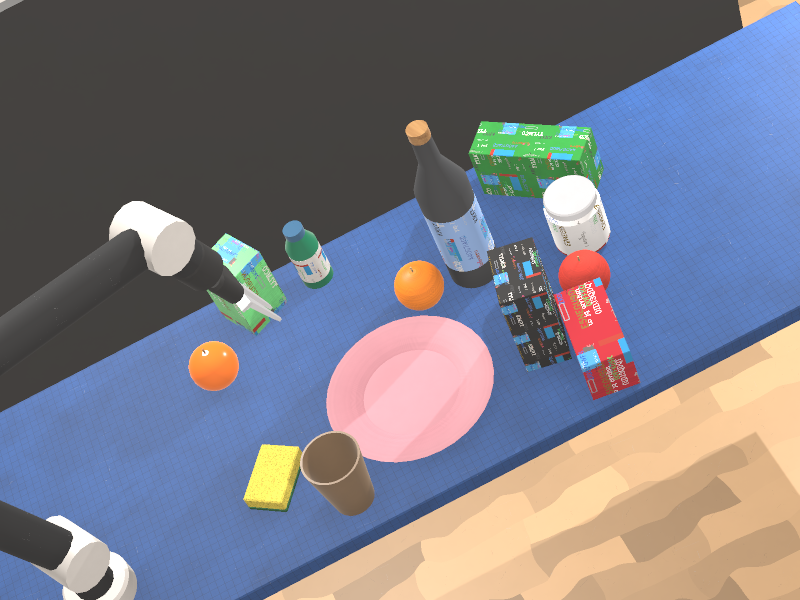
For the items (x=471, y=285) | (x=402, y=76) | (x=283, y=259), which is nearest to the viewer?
(x=471, y=285)

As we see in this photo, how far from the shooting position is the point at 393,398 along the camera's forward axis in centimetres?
233.3

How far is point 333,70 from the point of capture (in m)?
2.66

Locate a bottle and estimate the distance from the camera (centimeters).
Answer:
[307, 255], 244.2 centimeters

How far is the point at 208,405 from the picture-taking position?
2.43 m

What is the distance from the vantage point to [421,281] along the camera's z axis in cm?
236.8

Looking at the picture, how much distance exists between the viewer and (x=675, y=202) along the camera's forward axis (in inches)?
94.37

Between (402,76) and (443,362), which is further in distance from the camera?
(402,76)

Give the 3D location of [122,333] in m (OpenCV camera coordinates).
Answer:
(-0.474, 0.057, 2.887)

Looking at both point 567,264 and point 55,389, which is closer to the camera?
point 567,264

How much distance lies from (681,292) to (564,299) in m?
0.17

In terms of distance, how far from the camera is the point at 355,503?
87.19 inches

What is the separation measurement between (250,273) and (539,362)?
44.0 cm

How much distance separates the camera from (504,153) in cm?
242.2

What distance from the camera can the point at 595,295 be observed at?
7.367 feet

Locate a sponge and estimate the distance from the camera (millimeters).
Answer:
(274, 478), 2283 millimeters

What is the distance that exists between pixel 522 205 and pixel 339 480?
0.55m

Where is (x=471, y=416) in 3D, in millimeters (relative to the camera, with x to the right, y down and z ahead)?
(96, 156, 2264)

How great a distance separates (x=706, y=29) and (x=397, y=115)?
22.37 inches
